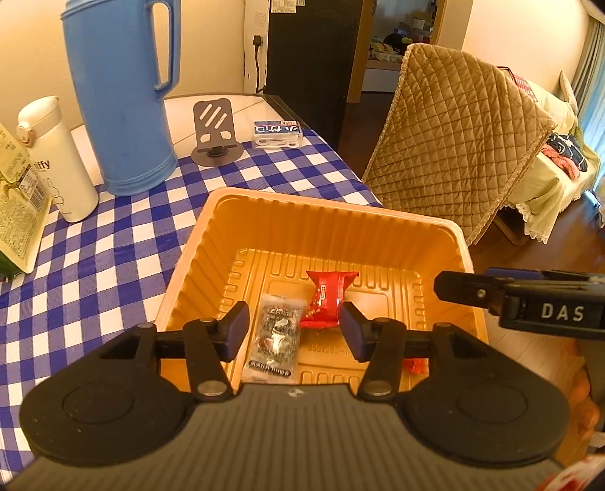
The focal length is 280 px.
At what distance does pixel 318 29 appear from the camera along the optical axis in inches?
25.60

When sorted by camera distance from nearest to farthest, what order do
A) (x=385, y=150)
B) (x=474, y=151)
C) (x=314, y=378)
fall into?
(x=314, y=378) < (x=474, y=151) < (x=385, y=150)

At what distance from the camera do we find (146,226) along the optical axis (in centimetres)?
32.7

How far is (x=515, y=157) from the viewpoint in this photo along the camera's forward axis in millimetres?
462

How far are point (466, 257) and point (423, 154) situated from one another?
20.83 inches

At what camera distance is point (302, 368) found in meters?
0.24

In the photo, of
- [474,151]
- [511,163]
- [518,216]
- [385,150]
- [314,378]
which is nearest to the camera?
[314,378]

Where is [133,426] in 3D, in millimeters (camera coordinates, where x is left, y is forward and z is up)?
(34, 42, -39)

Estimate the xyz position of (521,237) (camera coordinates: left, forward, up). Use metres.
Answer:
(-1.435, 1.368, 0.014)

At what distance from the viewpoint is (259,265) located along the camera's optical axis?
305 millimetres

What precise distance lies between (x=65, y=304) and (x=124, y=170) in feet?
0.66

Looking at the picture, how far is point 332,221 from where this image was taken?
0.941ft

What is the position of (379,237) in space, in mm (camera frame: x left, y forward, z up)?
(-90, 292, 2)

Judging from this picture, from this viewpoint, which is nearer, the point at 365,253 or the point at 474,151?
the point at 365,253

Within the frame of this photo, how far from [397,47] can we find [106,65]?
3.49m

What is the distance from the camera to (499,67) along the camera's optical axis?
112.3 centimetres

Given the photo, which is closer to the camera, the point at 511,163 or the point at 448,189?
the point at 511,163

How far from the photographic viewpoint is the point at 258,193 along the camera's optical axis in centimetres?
28.5

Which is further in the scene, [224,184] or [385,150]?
[385,150]

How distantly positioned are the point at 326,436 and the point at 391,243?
0.887 ft

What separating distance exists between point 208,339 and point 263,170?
14.10 inches

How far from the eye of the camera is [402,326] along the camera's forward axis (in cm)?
9.4

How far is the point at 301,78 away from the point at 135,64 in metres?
0.62
